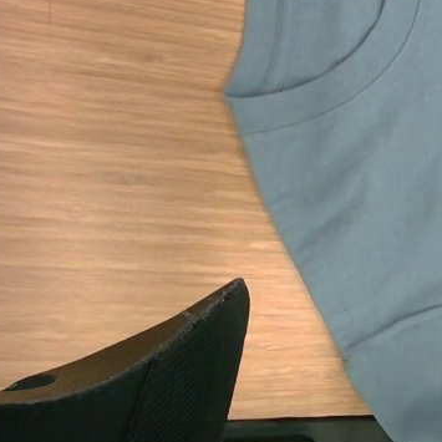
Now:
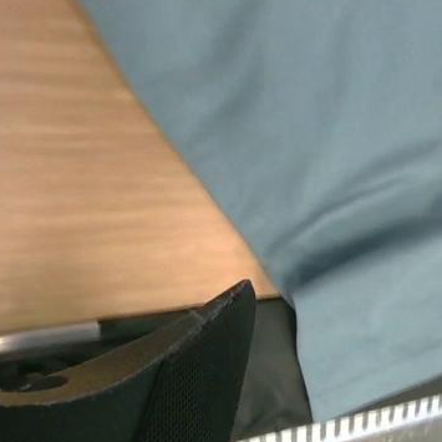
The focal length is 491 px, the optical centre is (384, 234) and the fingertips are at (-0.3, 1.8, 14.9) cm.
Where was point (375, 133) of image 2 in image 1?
out of view
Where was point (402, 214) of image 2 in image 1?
out of view
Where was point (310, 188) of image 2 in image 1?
[393, 294]
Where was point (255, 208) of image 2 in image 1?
[344, 307]
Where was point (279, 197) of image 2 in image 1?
[366, 299]
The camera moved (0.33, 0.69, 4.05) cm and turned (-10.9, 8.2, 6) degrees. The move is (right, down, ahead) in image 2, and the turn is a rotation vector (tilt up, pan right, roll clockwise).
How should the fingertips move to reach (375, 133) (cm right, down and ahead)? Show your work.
Match in image 1: out of view, so can't triangulate
Estimated depth ≈ 29.3 cm
Right of the camera = (x - centre x) · depth / focal length = (375 - 384) · 29.3 / 491 = -0.5 cm
Down from the camera = (y - centre y) · depth / focal length = (133 - 234) · 29.3 / 491 = -6.0 cm
From the fingertips = (right, down, depth) - fingertips = (-0.5, -6.0, 29.3) - (-0.3, 1.8, 14.9) = (-0.2, -7.8, 14.4) cm
Would the fingertips close on that exact spot? no
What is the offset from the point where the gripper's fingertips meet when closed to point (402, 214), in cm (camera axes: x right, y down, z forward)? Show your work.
Match in image 1: out of view, so can't triangulate
Estimated depth ≈ 32.1 cm
Right of the camera = (x - centre x) · depth / focal length = (402 - 384) · 32.1 / 491 = 1.2 cm
Down from the camera = (y - centre y) · depth / focal length = (214 - 234) · 32.1 / 491 = -1.3 cm
From the fingertips = (right, down, depth) - fingertips = (1.2, -1.3, 32.1) - (-0.3, 1.8, 14.9) = (1.5, -3.1, 17.2) cm
Would the fingertips close on that exact spot? no
